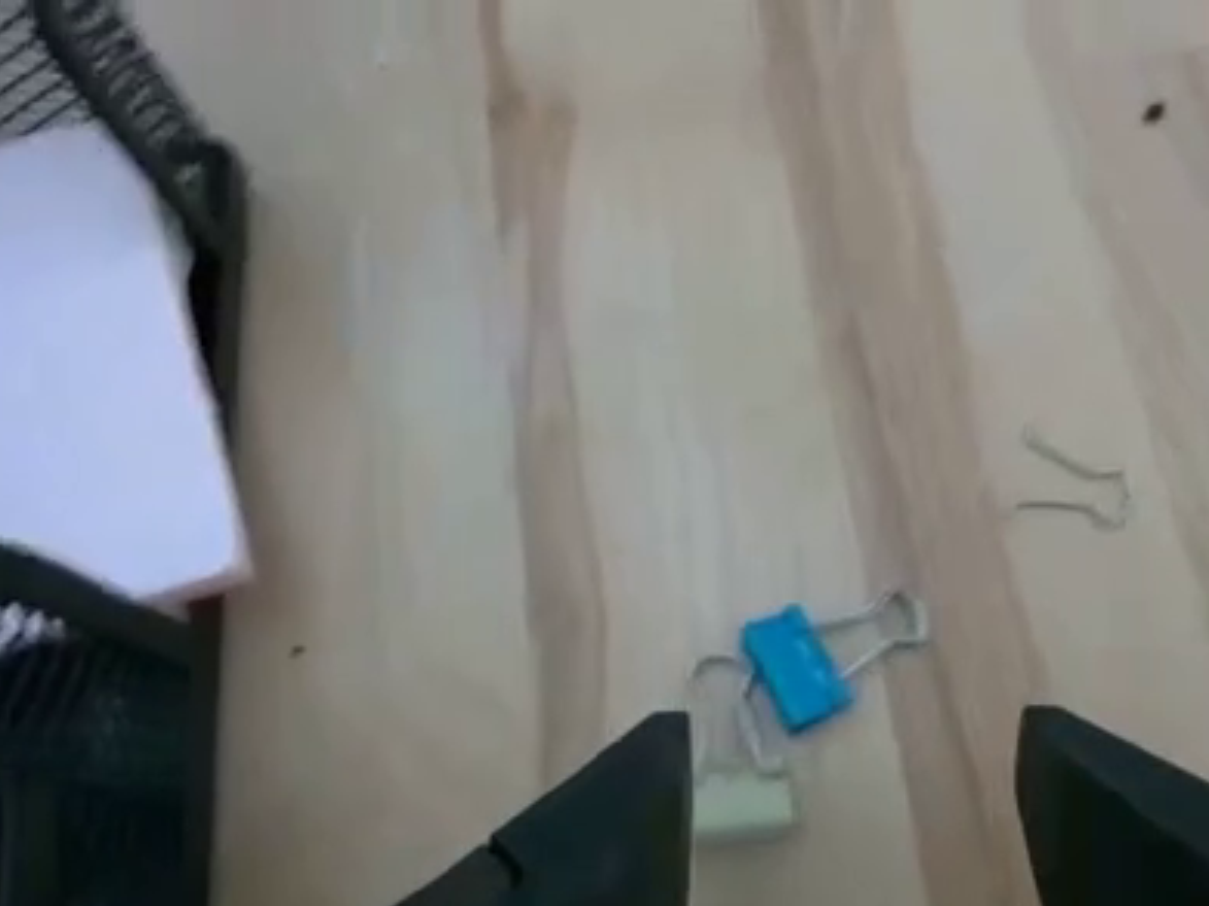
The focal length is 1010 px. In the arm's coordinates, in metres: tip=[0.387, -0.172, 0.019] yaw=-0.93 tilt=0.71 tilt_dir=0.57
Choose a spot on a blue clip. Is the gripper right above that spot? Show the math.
Blue clip: pixel (799, 666)
Spot straight below the gripper: (819, 779)
Offset right in the image ≈ -0.002 m
Offset up in the image ≈ 0.015 m
Image right, in the arm's axes = (cos(yaw), sin(yaw)) = (cos(-0.93), sin(-0.93)) = (0.598, -0.802)
Image up, in the arm's axes = (-sin(yaw), cos(yaw)) = (0.802, 0.598)
Move = offset right × image right + offset up × image up = -0.002 × (0.598, -0.802) + 0.015 × (0.802, 0.598) = (0.011, 0.011) m
New position = tip + move = (0.387, -0.172) + (0.011, 0.011) = (0.398, -0.161) m
Distance to move = √(0.011² + 0.011²) = 0.016 m
Lined up (within 0.02 m)? 0.016 < 0.02, so yes
